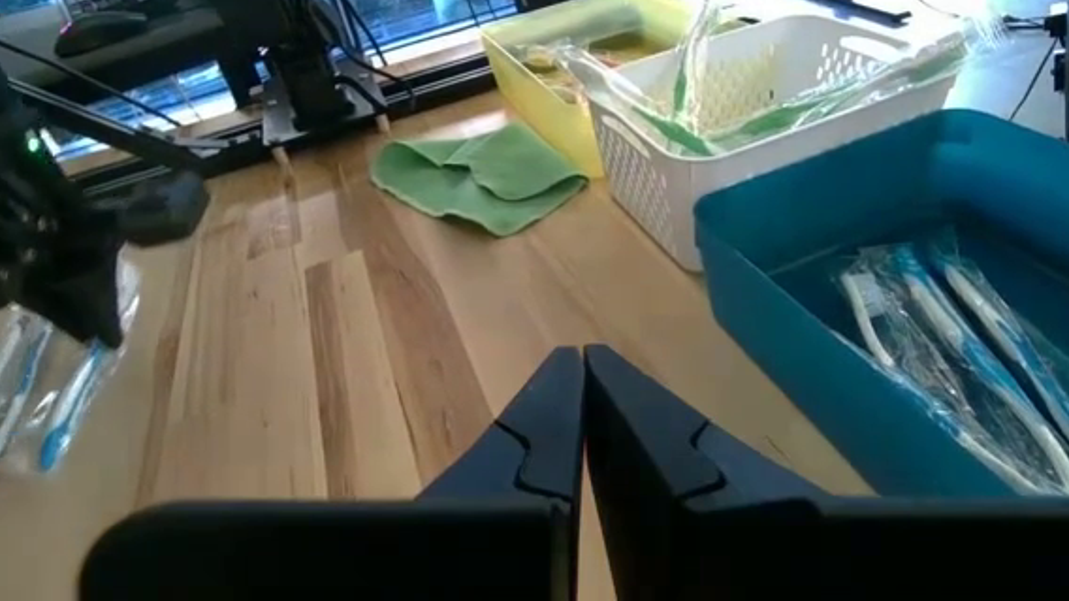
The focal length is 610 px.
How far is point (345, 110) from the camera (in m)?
0.622
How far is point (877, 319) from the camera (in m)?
0.307
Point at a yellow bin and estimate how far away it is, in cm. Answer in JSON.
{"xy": [635, 10], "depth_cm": 67.8}
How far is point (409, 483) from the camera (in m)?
0.292
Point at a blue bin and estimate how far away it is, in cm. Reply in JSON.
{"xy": [957, 170], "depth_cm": 35.5}
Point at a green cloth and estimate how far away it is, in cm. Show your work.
Location: (495, 178)
Edges: (395, 196), (574, 169)
Size in pixels = sqrt((574 - 395)**2 + (196 - 169)**2) = 181 px
Real size ~ 15.1 cm
Distance = focal length * real size / size in pixels = 610 * 15.1 / 181 = 50.9 cm
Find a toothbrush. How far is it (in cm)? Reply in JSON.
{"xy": [943, 319], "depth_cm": 29.7}
